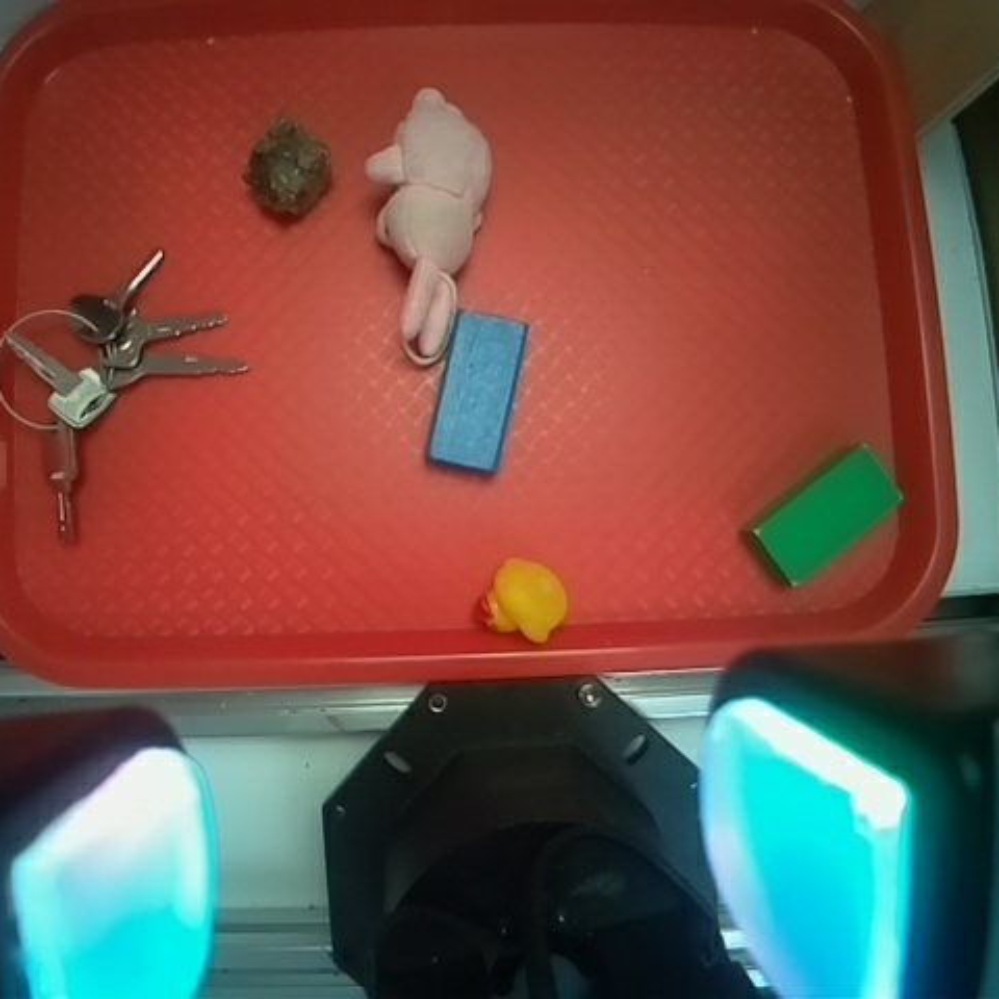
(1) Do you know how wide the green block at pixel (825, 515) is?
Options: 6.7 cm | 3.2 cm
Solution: 3.2 cm
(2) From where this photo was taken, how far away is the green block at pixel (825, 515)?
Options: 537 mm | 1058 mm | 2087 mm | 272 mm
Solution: 272 mm
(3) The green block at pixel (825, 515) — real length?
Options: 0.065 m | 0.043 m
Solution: 0.065 m
